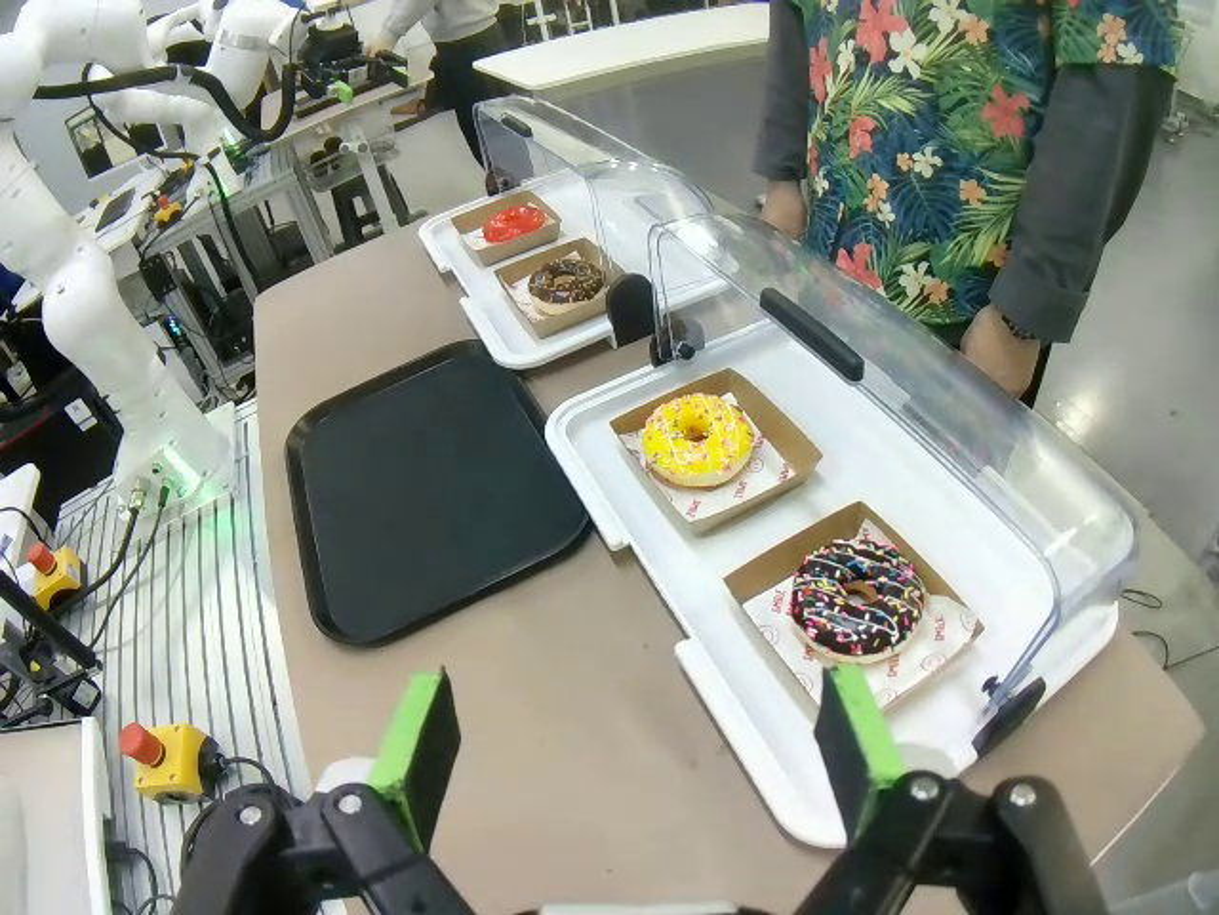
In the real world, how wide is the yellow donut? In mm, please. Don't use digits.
Ninety-three millimetres

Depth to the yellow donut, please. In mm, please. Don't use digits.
Five hundred eighty-two millimetres

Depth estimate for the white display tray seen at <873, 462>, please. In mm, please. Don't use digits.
Five hundred fifty-seven millimetres

